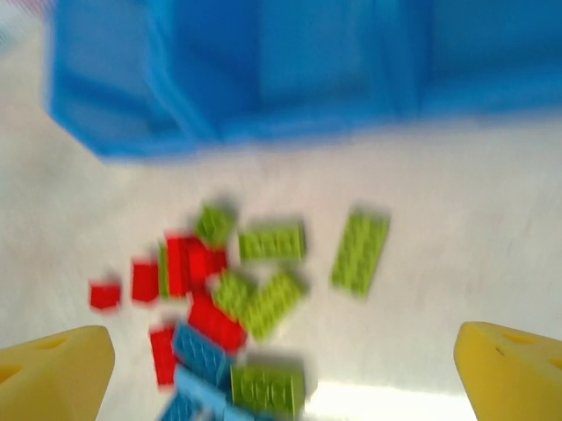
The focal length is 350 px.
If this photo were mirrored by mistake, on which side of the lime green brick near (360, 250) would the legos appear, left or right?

Right

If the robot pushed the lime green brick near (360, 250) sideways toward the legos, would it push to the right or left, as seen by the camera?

Left

